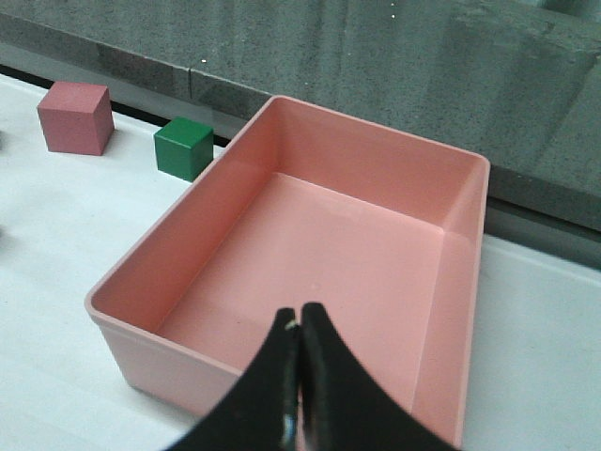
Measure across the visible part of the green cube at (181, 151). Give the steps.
True span ≈ 6.6 cm
Edges: (174, 175), (192, 120)
Span in pixels = √((192 − 174)² + (175 − 120)²) = 58 px
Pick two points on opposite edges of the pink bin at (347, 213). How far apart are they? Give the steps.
True span ≈ 25.0 cm
Edges: (137, 243), (476, 282)
Span in pixels = √((476 − 137)² + (282 − 243)²) = 341 px
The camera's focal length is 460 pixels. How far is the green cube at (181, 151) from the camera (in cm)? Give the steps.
Depth = focal length × true span ÷ span in pixels = 460 × 6.6 ÷ 58 = 52.3 cm
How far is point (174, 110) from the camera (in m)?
0.58
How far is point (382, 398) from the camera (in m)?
0.07
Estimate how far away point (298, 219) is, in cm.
50.6
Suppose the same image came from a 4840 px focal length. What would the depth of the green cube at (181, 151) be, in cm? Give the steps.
Depth = focal length × true span ÷ span in pixels = 4840 × 6.6 ÷ 58 = 550.8 cm
